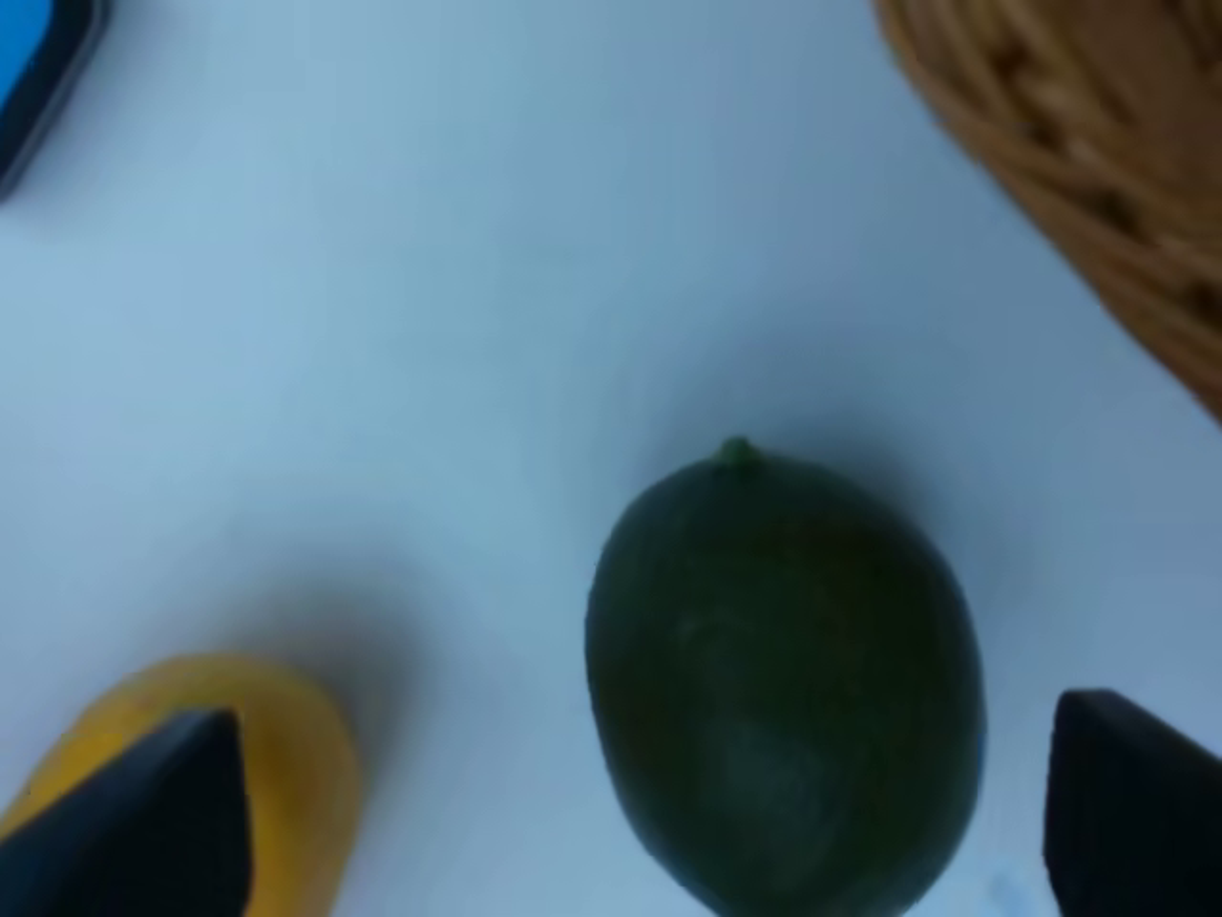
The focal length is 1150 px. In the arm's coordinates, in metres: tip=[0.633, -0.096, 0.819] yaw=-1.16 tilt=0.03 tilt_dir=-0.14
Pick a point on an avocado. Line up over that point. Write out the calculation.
Avocado: pixel (783, 679)
Where the gripper would land: (637, 585)
Offset right in the image ≈ 0.019 m
Offset up in the image ≈ -0.007 m
Image right, in the arm's axes = (cos(yaw), sin(yaw)) = (cos(-1.16), sin(-1.16)) = (0.399, -0.917)
Image up, in the arm's axes = (-sin(yaw), cos(yaw)) = (0.917, 0.399)
Move = offset right × image right + offset up × image up = 0.019 × (0.399, -0.917) + (-0.007) × (0.917, 0.399) = (0.001, -0.020) m
Target = tip + move = (0.633, -0.096) + (0.001, -0.020) = (0.634, -0.116) m
Distance to move = √(0.001² + (-0.020)²) = 0.02002 m
Lined up before moving (within 0.02 m)? 0.02002 ≥ 0.02, so no
